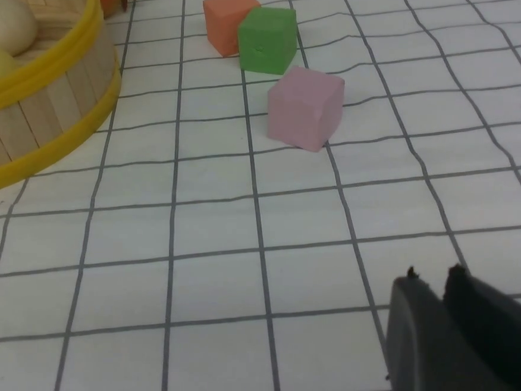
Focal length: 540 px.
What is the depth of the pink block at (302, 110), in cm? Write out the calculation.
Real span ≈ 4.7 cm
Edge pixels: (294, 146), (313, 71)
Apparent span = sqrt((313 - 294)^2 + (146 - 71)^2) = 77 px
Distance from the camera = focal length * real span / apparent span = 540 * 4.7 / 77 = 33.0 cm
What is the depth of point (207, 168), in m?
0.334
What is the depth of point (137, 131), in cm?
37.2
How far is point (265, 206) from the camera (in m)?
0.304
